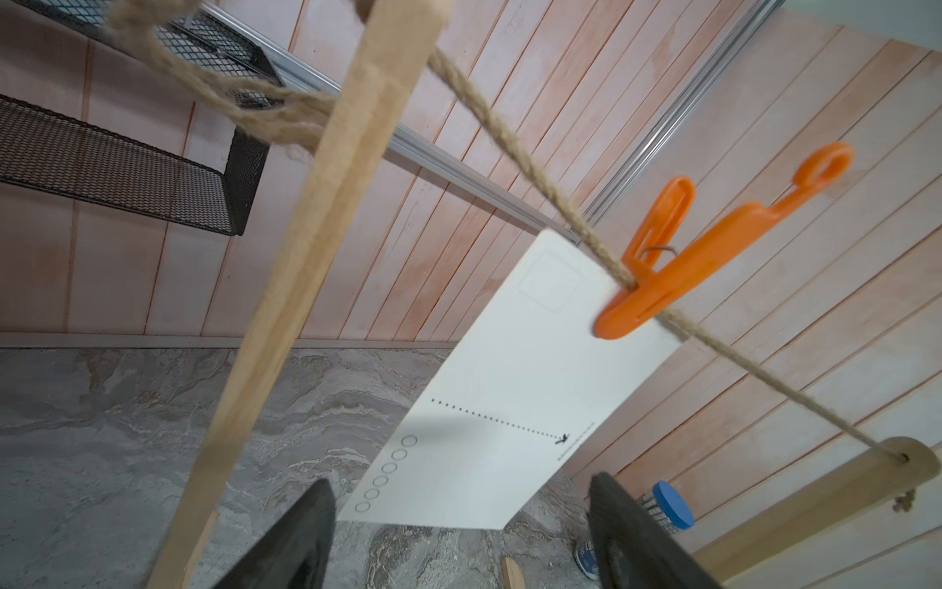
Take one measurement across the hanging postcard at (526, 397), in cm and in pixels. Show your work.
Actual size ≈ 13.5 cm
Endpoints: (428, 526), (614, 283)
Size in pixels = √((614 − 428)² + (526 − 283)²) = 306 px
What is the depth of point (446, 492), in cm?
15.2
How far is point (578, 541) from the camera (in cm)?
62.6
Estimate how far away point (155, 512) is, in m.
0.325
